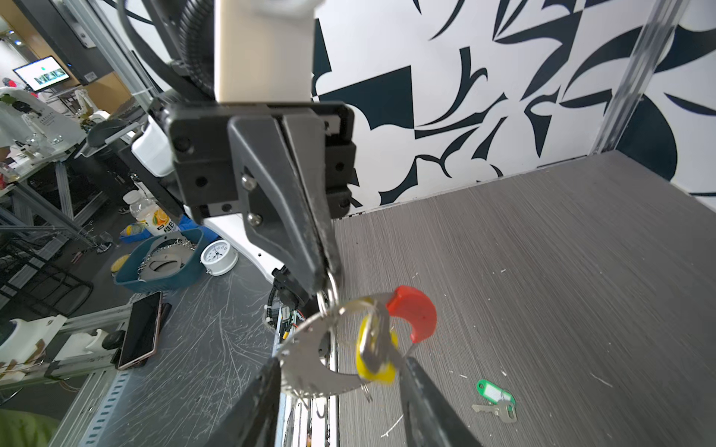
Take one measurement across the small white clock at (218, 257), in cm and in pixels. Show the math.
Real size ≈ 9.1 cm
Edges: (207, 246), (230, 269)
Size in the image = √((230 − 207)² + (269 − 246)²) = 33 px
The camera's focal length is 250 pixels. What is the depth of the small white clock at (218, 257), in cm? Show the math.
Depth = focal length × real size / size in the image = 250 × 9.1 / 33 = 68.9 cm
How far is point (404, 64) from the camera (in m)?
0.53
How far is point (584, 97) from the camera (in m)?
0.59
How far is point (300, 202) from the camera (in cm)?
10.5
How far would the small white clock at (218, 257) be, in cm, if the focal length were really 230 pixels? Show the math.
Depth = focal length × real size / size in the image = 230 × 9.1 / 33 = 63.4 cm
